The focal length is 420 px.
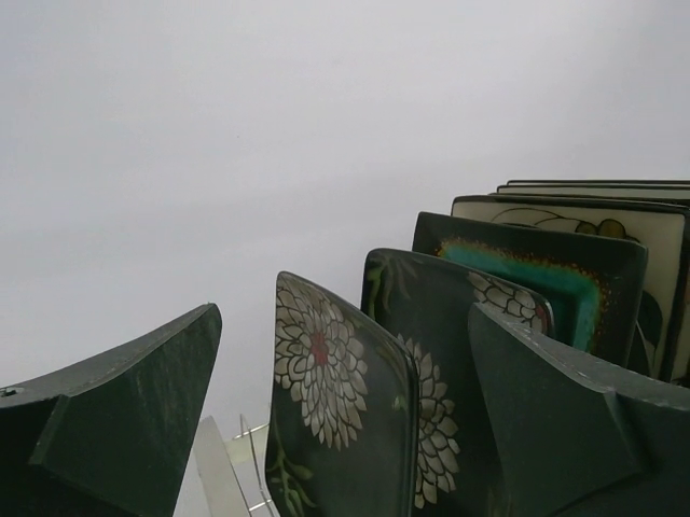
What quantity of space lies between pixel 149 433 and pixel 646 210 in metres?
0.31

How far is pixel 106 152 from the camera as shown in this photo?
1.464ft

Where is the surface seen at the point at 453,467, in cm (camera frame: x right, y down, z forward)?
(7.6, 14.6, 30.2)

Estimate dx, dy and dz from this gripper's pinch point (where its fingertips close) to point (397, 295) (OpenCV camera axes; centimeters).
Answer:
(4.4, 0.9, 21.3)

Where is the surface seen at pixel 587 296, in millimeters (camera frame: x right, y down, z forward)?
(152, 20, 267)

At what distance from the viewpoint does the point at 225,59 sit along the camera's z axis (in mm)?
460

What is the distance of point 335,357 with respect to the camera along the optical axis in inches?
10.34

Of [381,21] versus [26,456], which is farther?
[381,21]

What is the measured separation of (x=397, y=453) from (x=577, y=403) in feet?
0.47

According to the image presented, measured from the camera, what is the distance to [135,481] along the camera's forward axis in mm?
91

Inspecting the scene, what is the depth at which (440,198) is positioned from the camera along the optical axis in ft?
1.85

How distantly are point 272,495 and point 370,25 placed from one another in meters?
0.50

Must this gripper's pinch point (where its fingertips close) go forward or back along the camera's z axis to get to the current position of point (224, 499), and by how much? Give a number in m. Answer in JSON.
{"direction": "forward", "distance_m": 0.104}

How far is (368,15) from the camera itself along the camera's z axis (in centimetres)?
49.0

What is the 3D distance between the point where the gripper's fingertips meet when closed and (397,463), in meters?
0.10

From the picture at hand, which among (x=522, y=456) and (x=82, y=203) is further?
(x=82, y=203)

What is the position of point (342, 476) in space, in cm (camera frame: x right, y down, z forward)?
(-0.3, 13.4, 26.6)

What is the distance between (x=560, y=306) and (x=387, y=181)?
302 millimetres

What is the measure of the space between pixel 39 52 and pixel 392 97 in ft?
1.23

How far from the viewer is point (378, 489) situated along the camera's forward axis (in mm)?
223

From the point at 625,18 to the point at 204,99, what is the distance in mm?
582

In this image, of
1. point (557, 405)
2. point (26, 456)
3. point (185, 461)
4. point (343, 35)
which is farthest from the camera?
point (343, 35)

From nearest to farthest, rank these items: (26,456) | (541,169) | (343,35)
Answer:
1. (26,456)
2. (343,35)
3. (541,169)

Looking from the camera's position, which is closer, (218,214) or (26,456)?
(26,456)

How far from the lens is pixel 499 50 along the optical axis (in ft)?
1.78

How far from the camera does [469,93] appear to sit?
0.54 meters

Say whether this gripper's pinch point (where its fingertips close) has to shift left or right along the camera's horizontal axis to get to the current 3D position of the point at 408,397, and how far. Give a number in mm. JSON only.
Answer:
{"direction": "right", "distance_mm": 31}
